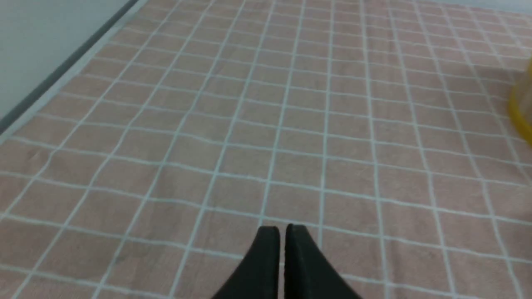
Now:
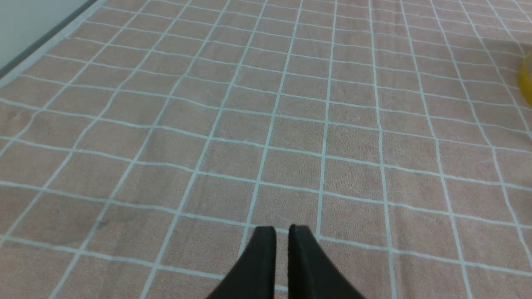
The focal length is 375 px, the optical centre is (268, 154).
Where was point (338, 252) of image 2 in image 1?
hidden
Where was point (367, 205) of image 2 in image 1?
[364, 238]
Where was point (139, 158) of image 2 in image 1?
[151, 195]
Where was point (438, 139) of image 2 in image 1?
[430, 172]
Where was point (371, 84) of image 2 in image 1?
[366, 116]
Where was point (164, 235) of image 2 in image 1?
[175, 272]
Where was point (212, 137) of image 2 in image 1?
[217, 172]
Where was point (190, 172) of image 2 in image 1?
[198, 208]
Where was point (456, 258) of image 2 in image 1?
[448, 291]
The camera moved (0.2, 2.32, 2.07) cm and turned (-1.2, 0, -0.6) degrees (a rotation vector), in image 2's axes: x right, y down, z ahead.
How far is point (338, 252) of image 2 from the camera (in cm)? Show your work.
Same point in image 1: hidden, so can't triangulate
Estimated depth ≈ 24.3 cm
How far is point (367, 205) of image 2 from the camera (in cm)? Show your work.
Same point in image 1: (364, 238)
Lens distortion: small
Corrected for the turn = (364, 238) rotated by (1.2, 0, 0.6) degrees = (363, 231)
Disparity in y = 231 − 205 = 26 px
Pixels from centre = 231 − 154 = 77 px
Depth = (focal length × move down − pixels from centre × move ahead) ÷ disparity = (375 × 2.32 − 77 × 2.07) ÷ 26 = (870 − 159.39) ÷ 26 = 710.61 ÷ 26 = 27.3 cm
